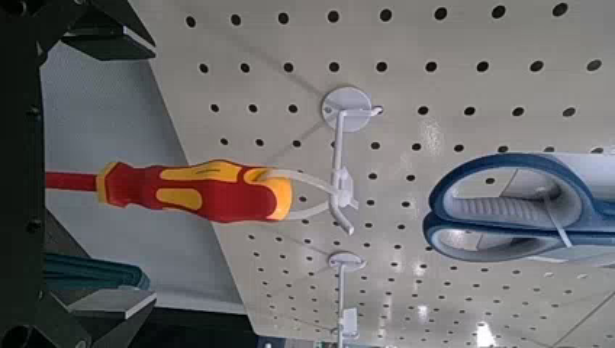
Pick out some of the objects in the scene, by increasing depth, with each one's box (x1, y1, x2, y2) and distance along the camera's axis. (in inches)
white zip tie: [537, 187, 573, 248]; 5.3 in
blue handled scissors: [424, 154, 615, 262]; 5.5 in
white zip tie: [261, 170, 357, 220]; 5.8 in
white pegboard: [133, 0, 615, 348]; 7.5 in
white pegboard hook: [322, 87, 383, 235]; 8.2 in

